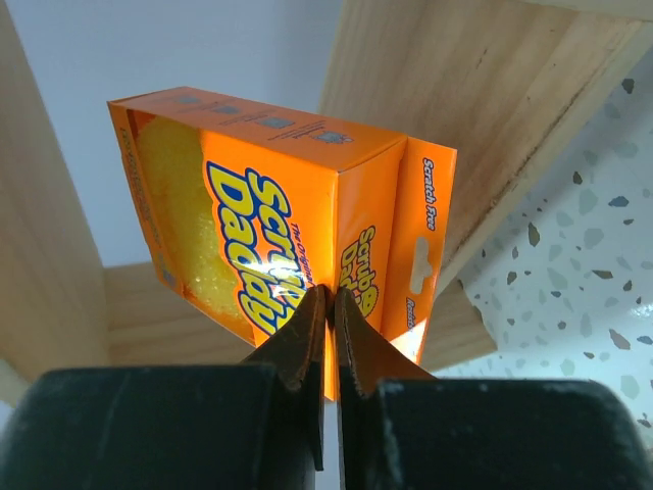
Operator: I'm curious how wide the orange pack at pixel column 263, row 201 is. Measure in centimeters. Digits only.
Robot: 10.5
